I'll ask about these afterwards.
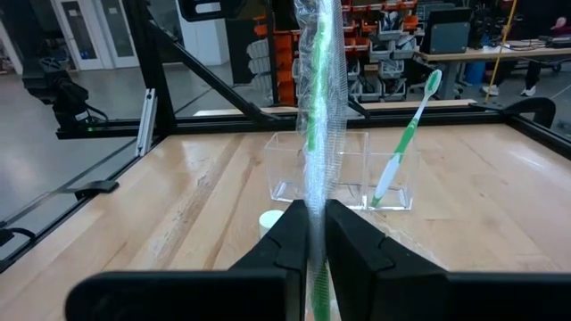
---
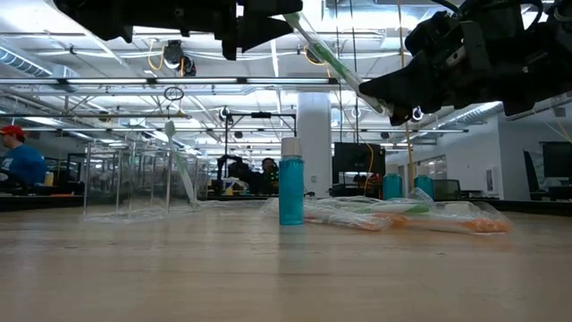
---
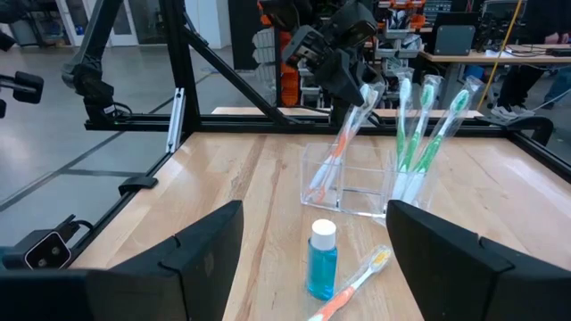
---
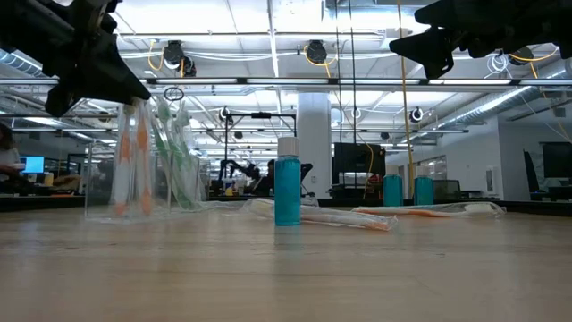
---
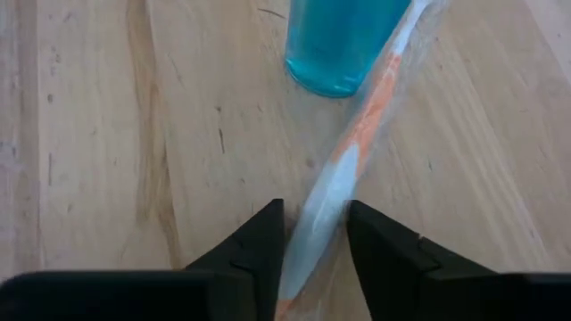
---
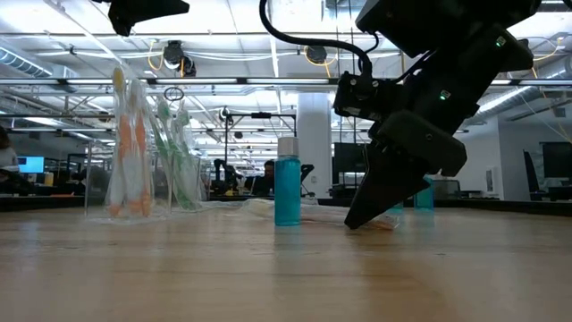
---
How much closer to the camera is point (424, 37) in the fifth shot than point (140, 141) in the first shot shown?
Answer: 472 millimeters
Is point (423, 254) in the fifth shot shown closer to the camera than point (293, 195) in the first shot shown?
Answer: Yes
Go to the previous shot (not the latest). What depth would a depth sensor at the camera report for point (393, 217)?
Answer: 83 millimeters
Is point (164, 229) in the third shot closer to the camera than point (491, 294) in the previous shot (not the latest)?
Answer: No
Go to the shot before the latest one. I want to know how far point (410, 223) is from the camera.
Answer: 83 millimeters
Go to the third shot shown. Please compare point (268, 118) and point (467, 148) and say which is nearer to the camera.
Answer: Point (467, 148)
